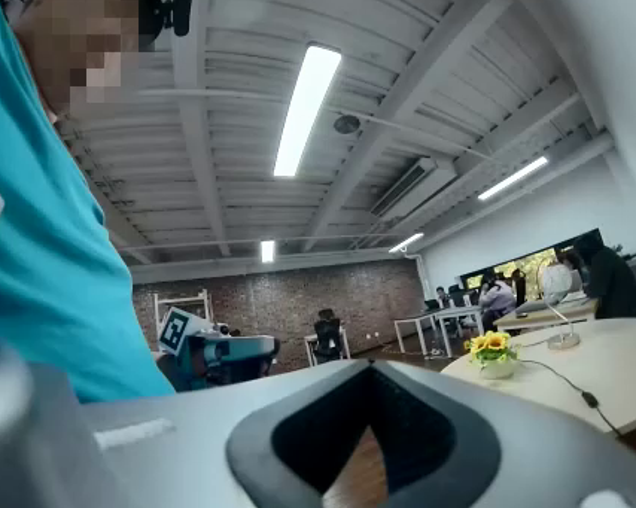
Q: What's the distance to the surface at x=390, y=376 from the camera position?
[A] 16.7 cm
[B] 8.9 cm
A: [B]
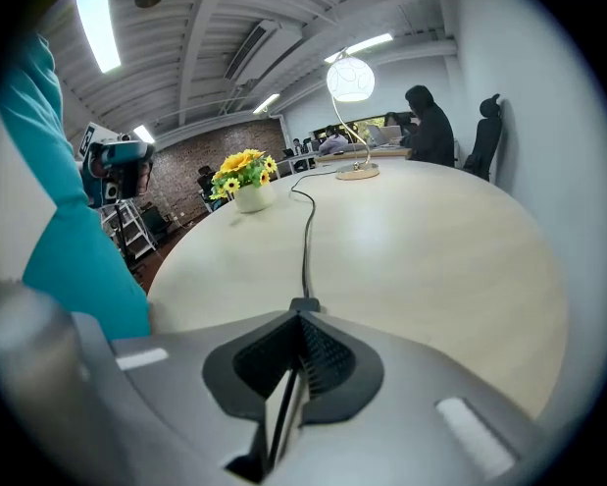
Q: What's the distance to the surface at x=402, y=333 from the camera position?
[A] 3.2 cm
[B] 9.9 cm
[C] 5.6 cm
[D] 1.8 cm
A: [B]
